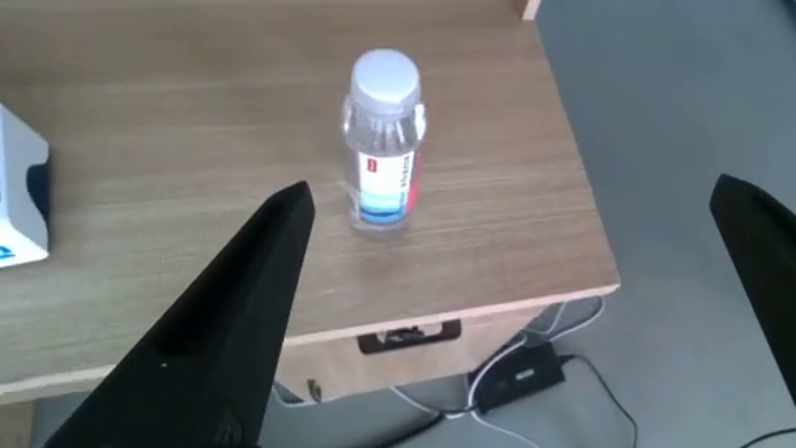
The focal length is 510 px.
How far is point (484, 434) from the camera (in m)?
1.135
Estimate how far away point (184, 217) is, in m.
0.422
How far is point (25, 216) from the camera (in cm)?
36.8
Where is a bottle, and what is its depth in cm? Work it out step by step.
Pixel: (383, 105)
Opposite edges: (345, 142), (420, 142)
Size in pixels = 420 - 345 = 75 px
Physical size: about 5.0 cm
Depth = focal length * physical size / size in pixels = 510 * 5.0 / 75 = 34.0 cm
